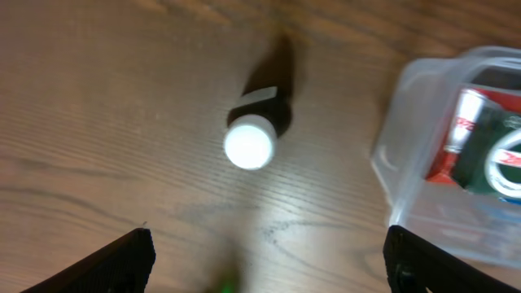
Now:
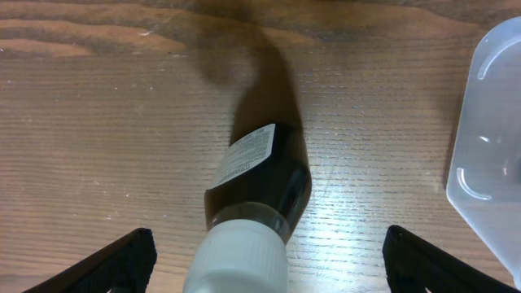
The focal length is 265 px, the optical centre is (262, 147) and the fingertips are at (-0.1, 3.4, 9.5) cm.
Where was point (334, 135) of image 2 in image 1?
[310, 105]
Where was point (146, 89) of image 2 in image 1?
[195, 44]
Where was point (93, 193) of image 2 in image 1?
[131, 110]
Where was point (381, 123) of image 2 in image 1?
[341, 105]
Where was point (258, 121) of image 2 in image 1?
[266, 83]
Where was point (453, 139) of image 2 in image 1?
[381, 125]
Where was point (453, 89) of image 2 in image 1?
[387, 93]
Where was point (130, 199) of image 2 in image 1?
[159, 120]
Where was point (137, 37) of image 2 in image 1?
[201, 8]
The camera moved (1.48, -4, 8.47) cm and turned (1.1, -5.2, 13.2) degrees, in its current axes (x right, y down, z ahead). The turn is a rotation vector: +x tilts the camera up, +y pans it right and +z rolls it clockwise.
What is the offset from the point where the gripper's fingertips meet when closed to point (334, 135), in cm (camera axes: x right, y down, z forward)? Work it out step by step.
Same point in image 1: (310, 105)
Lens distortion: small
With the camera's turn undone = (310, 105) rotated by (-1.1, 5.2, -13.2) degrees = (324, 97)
Parallax in y = 97 − 135 = -38 px
Pixels from centre = 97 − 147 = -50 px
Depth = (focal length × move down − pixels from centre × move ahead) ÷ parallax = (265 × (-4) − (-50) × 8.47) ÷ (-38) = (-1060 − (-423.5)) ÷ (-38) = -636.5 ÷ (-38) = 16.8 cm
Right of the camera = (x − centre x) × depth ÷ focal length = (334 − 262) × 16.8 ÷ 265 = 4.6 cm
Down from the camera = (y − centre y) × depth ÷ focal length = (135 − 147) × 16.8 ÷ 265 = -0.8 cm
From the fingertips = (right, down, depth) − fingertips = (4.6, -0.8, 16.8) − (-0.1, 3.4, 9.5) = (4.7, -4.2, 7.3) cm
Between the fingers? no
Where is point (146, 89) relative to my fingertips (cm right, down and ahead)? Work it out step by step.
Same point in image 1: (195, 44)
Lens distortion: small
With the camera's turn undone = (195, 44) rotated by (-1.1, 5.2, -13.2) degrees = (200, 67)
Parallax in x = 200 − 146 = 54 px
Pixels from centre = 200 − 262 = -62 px
Depth = (focal length × move right − pixels from centre × move ahead) ÷ parallax = (265 × 1.48 − (-62) × 8.47) ÷ 54 = (392.2 − (-525.14)) ÷ 54 = 917.34 ÷ 54 = 17.0 cm
Right of the camera = (x − centre x) × depth ÷ focal length = (146 − 262) × 17.0 ÷ 265 = -7.4 cm
Down from the camera = (y − centre y) × depth ÷ focal length = (89 − 147) × 17.0 ÷ 265 = -3.7 cm
From the fingertips = (right, down, depth) − fingertips = (-7.4, -3.7, 17.0) − (-0.1, 3.4, 9.5) = (-7.3, -7.1, 7.5) cm
Between the fingers? no
